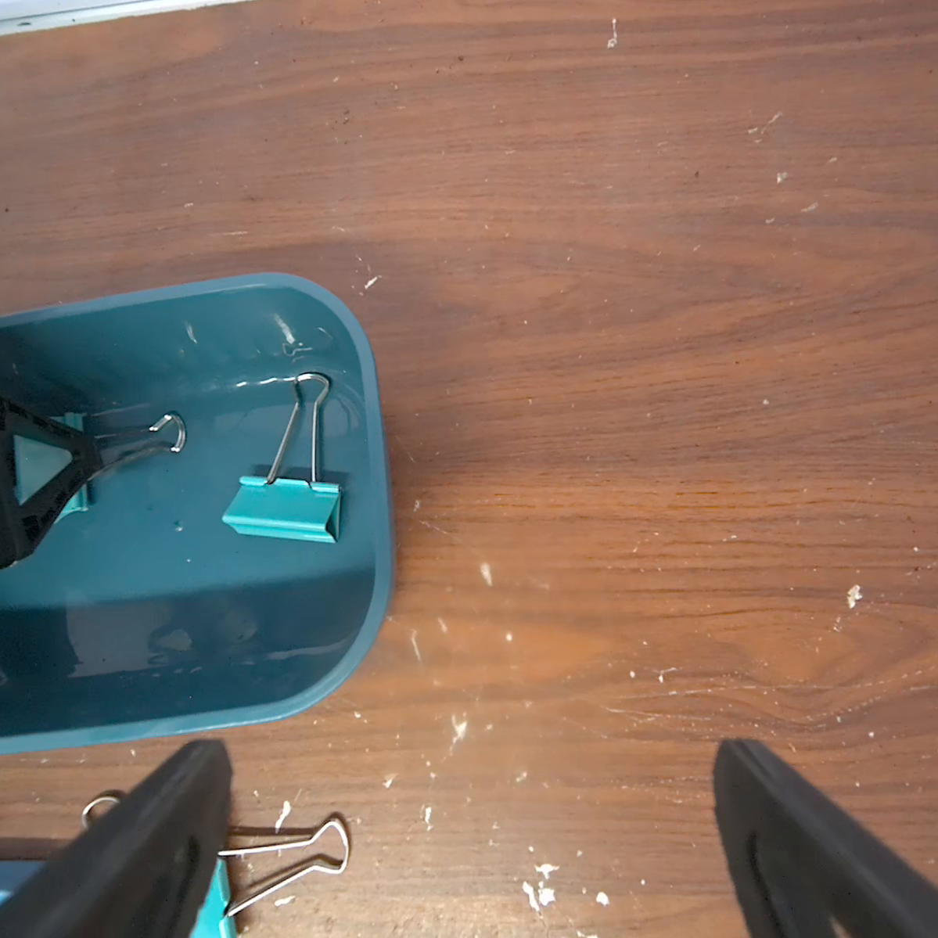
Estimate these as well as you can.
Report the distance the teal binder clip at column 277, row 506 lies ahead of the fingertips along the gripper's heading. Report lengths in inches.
About 6.3 in
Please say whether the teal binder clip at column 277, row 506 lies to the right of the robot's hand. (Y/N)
N
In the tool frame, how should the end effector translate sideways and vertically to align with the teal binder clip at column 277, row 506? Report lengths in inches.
3.3 in left; 1.6 in down
